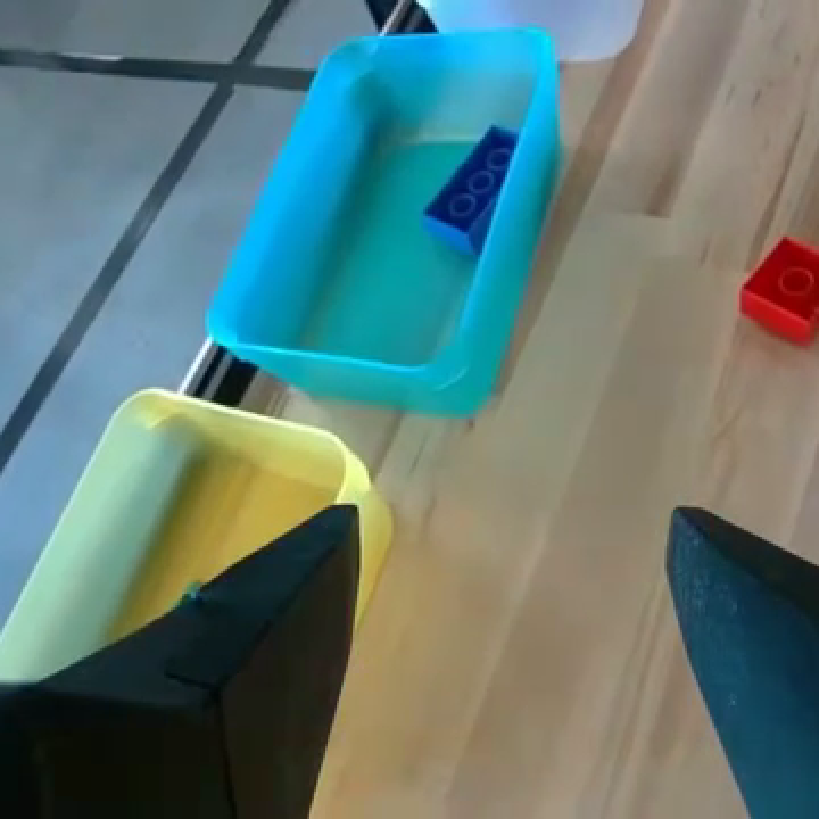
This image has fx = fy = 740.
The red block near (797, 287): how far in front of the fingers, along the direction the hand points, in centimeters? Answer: 20.6 centimeters
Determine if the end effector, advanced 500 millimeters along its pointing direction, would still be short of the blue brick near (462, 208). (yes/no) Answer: No
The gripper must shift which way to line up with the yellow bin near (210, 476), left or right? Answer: Left
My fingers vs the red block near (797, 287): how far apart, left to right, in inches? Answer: Right 5.0 inches
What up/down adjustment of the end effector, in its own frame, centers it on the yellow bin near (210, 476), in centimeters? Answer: Down 9.9 centimeters
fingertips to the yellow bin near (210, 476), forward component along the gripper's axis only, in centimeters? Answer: 24.0 centimeters
